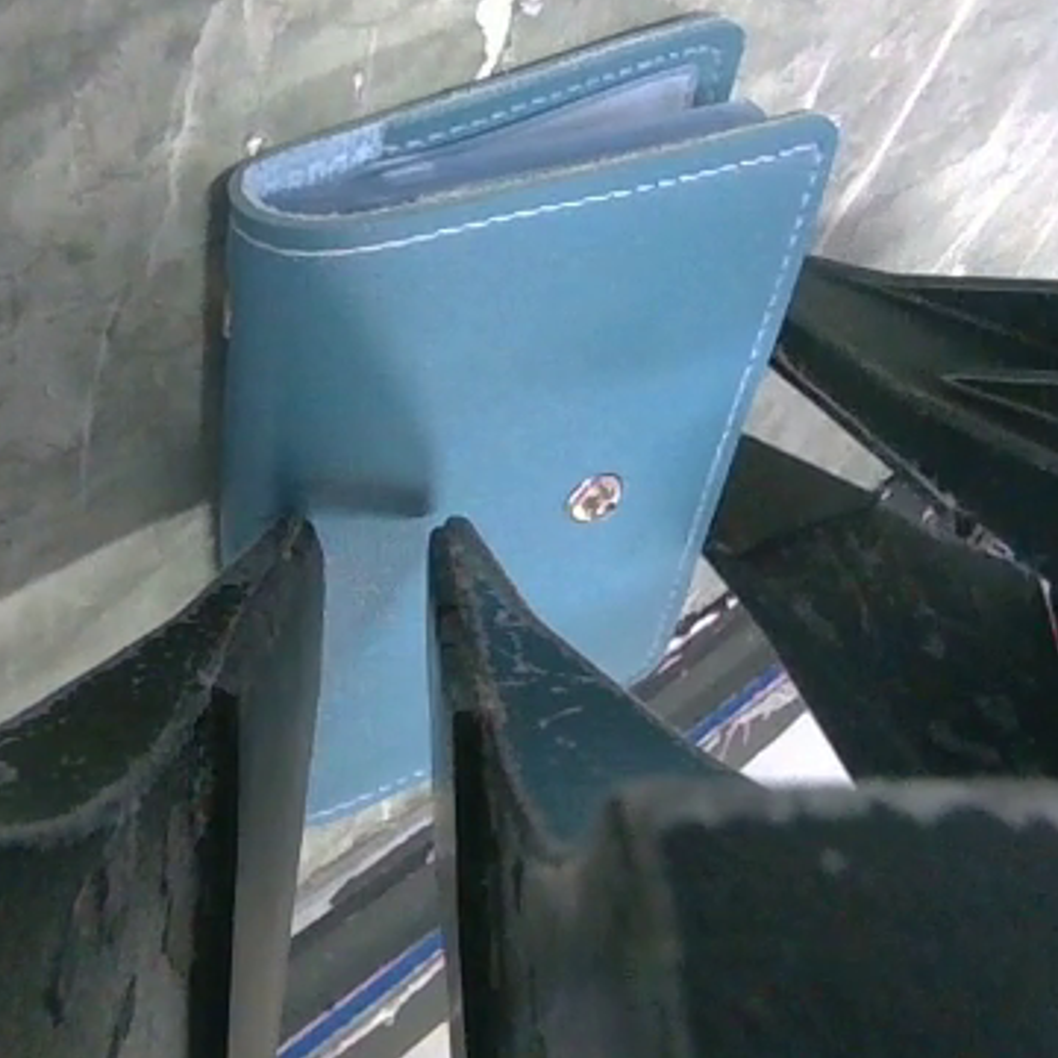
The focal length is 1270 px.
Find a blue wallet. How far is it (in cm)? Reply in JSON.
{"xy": [512, 254], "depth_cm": 13.3}
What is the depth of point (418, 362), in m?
0.14
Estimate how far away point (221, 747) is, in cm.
8.7
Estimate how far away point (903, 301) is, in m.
0.19
